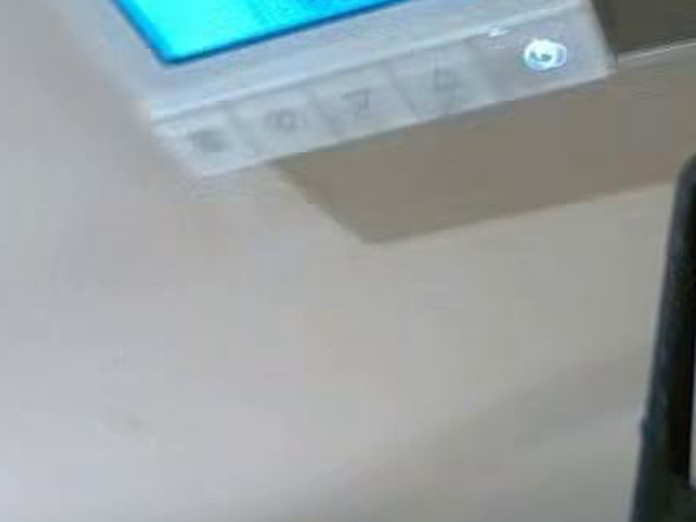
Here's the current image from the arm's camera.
Give me the direct distance from the point at x=52, y=276 to the point at x=81, y=372. Use cm. A rough figure will do. Use a full sentence.
=> The distance separating the point at x=52, y=276 and the point at x=81, y=372 is roughly 4 cm.
Give me the direct distance from the point at x=153, y=23 to the point at x=172, y=265. Use cm. A rough figure will do. Use a full sentence.
=> The distance separating the point at x=153, y=23 and the point at x=172, y=265 is roughly 8 cm.
Give me the direct distance from the point at x=386, y=308 to the point at x=119, y=253. Use cm. A rough figure will do. Use a full sentence.
=> The distance separating the point at x=386, y=308 and the point at x=119, y=253 is roughly 6 cm.
Report the depth value at the point at x=153, y=23. Use cm. A rough figure will do. Use a full sentence.
=> The depth of the point at x=153, y=23 is 19 cm.
